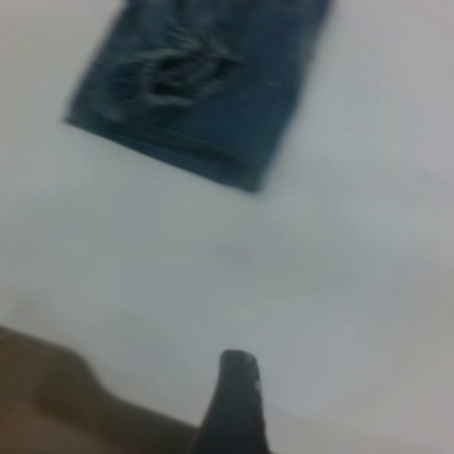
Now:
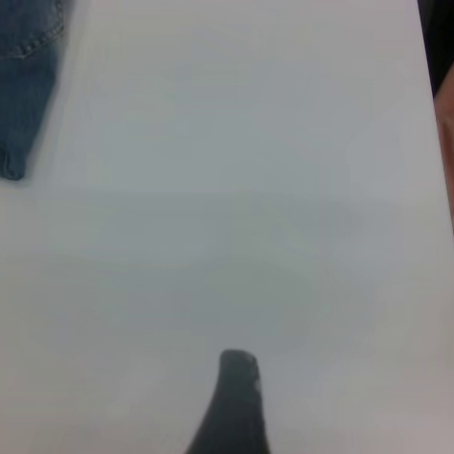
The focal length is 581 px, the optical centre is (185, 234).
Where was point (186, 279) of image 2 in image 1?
[390, 309]
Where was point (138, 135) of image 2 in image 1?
[366, 166]
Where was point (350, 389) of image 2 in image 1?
out of view
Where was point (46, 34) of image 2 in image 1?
[298, 64]
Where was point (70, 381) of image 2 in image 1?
[274, 375]
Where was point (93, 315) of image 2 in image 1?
[301, 323]
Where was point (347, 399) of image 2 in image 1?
out of view
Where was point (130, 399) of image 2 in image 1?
[323, 404]
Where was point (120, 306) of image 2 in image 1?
[325, 320]
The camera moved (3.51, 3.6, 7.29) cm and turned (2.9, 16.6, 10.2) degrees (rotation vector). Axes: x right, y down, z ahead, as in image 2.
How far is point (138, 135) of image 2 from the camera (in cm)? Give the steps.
Match in image 1: (366, 166)
Lens distortion: small
With the camera's turn undone = (366, 166) rotated by (-2.9, -16.6, -10.2) degrees = (181, 183)
Disparity in y = 183 - 135 = 48 px
Pixels from centre = 183 - 234 = -51 px
Depth = (focal length × move down - pixels from centre × move ahead) / disparity = (581 × 3.6 - (-51) × 7.29) / 48 = (2091.6 - (-371.79)) / 48 = 2463.39 / 48 = 51.3 cm
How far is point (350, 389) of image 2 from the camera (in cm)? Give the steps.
Match in image 1: out of view, so can't triangulate
Depth ≈ 40.9 cm
